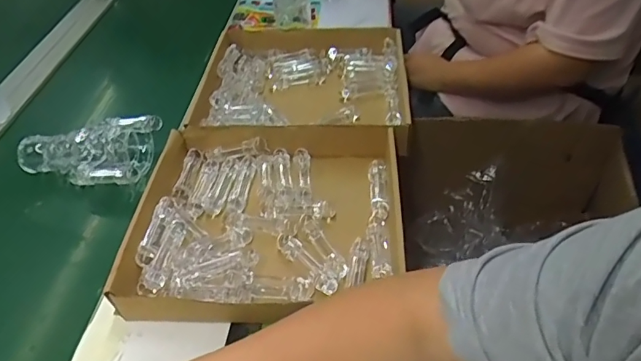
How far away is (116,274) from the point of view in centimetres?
50.1

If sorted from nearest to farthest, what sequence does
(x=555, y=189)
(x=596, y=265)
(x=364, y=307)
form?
(x=596, y=265)
(x=364, y=307)
(x=555, y=189)

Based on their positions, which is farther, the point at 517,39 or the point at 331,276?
the point at 517,39

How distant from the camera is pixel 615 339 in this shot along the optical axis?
0.875 feet

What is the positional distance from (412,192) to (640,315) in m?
0.731

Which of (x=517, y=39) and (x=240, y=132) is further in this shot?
(x=517, y=39)

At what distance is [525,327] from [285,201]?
0.360 metres

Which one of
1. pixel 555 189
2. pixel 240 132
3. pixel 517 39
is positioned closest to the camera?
pixel 240 132

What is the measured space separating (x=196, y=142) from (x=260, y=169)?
0.349ft

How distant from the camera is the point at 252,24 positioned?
0.996m

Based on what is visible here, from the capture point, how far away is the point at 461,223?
0.969 m

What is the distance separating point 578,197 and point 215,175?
68.4 cm

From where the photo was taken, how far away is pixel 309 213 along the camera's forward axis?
610 mm

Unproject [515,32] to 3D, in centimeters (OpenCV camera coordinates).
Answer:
(32.3, -24.4, 79.6)

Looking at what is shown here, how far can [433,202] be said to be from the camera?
0.993 meters

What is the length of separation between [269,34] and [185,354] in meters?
0.588

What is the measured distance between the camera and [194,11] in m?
1.506

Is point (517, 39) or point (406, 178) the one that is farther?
point (406, 178)

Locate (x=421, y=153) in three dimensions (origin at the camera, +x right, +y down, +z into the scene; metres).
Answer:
(0.187, -0.050, 0.892)

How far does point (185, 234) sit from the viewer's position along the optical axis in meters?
0.579

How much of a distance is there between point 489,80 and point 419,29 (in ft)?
1.023

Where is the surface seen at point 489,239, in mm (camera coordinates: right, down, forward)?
(306, 107, 874)

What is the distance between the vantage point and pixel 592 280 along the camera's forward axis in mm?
275
